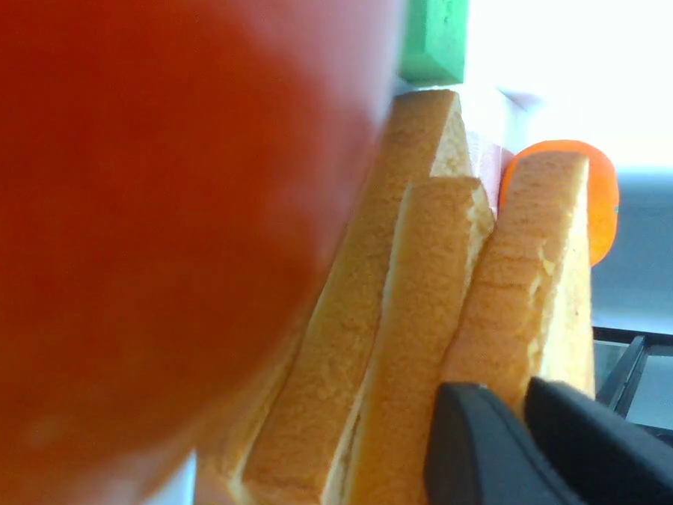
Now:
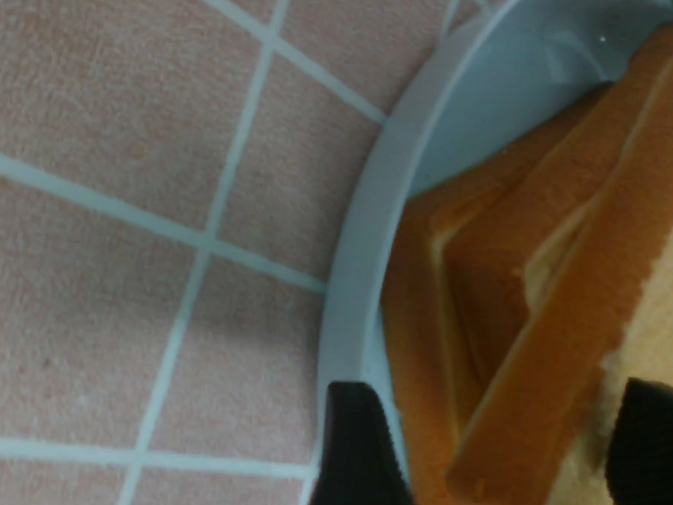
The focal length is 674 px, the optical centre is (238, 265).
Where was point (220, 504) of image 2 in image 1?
out of view
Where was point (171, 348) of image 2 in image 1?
out of view
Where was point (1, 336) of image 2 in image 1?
out of view
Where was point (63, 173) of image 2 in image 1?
out of view
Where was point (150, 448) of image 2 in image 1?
out of view
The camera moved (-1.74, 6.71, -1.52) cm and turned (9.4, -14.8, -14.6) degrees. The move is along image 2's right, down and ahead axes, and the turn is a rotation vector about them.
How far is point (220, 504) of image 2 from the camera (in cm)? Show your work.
Same point in image 1: out of view, so can't triangulate
Estimated depth ≈ 14.2 cm
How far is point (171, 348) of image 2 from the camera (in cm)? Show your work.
Same point in image 1: out of view, so can't triangulate
Estimated depth ≈ 12.8 cm
